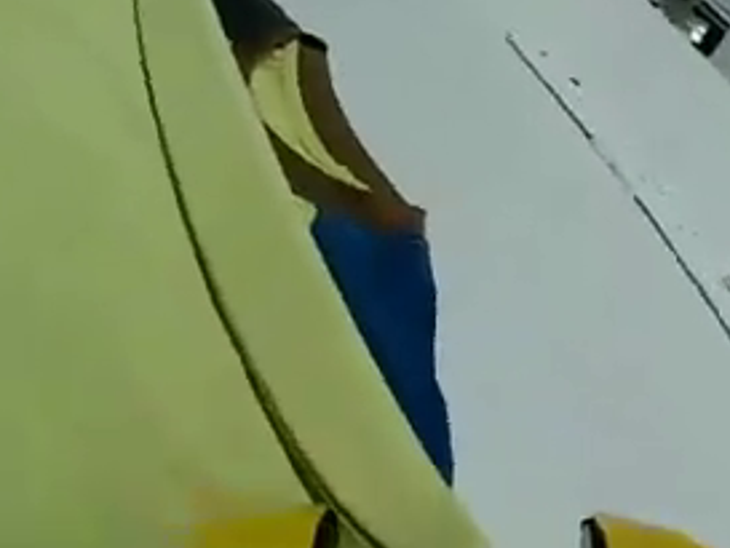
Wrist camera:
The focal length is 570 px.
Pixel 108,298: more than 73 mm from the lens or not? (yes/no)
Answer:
Yes
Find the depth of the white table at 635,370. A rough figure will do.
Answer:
Approximately 232 mm
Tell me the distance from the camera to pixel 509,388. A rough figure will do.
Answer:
Approximately 198 mm
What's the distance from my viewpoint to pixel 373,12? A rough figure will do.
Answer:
Approximately 341 mm
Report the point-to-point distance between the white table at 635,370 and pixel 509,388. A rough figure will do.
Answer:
Approximately 77 mm
